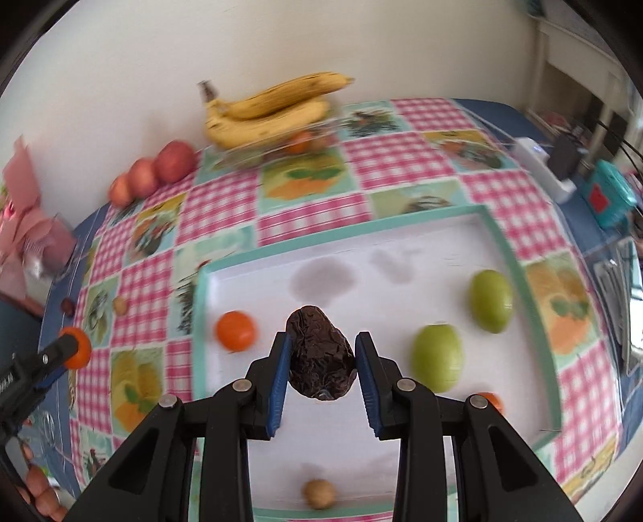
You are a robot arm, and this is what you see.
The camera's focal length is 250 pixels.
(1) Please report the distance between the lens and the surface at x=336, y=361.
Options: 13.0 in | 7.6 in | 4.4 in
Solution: 4.4 in
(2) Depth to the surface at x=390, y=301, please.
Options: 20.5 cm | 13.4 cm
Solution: 20.5 cm
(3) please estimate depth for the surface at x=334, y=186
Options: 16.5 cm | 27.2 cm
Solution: 27.2 cm
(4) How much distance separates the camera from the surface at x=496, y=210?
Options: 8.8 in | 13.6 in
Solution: 8.8 in
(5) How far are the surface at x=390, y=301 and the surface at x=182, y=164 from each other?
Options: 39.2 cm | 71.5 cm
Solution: 39.2 cm
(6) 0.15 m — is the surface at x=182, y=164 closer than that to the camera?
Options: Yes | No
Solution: No
